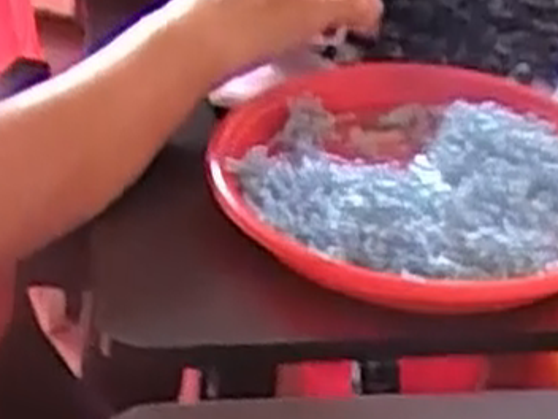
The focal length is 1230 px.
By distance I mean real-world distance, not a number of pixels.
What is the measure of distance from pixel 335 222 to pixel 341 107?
0.168 meters

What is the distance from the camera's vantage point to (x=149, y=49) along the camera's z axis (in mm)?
759

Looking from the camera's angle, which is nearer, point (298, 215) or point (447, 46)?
point (298, 215)

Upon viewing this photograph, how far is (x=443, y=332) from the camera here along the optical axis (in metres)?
0.624

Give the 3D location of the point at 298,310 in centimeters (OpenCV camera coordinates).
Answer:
(1.0, 5.1, 62.8)

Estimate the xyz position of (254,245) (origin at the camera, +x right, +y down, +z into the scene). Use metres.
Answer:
(-0.013, 0.019, 0.650)

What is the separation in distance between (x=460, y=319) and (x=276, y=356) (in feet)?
0.311

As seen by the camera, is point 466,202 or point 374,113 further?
point 374,113

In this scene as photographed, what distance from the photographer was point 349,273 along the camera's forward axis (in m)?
0.625

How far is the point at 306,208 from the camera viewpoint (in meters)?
0.671

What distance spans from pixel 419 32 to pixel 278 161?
0.719 ft

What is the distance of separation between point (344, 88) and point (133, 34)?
14.0 centimetres

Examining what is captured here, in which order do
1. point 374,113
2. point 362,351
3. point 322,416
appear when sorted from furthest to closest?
point 374,113 > point 362,351 > point 322,416

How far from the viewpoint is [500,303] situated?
63.2 cm

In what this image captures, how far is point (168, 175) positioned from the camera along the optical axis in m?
0.730

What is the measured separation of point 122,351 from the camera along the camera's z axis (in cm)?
60.3

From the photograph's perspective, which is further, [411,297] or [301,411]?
[411,297]

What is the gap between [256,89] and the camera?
82.8 centimetres

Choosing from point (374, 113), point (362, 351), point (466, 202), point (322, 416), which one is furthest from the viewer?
point (374, 113)

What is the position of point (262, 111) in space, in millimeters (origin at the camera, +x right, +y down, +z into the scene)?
(-11, -62, 783)

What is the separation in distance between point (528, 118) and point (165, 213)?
0.788ft

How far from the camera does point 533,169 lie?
0.717 m

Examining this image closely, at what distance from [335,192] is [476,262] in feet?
0.279
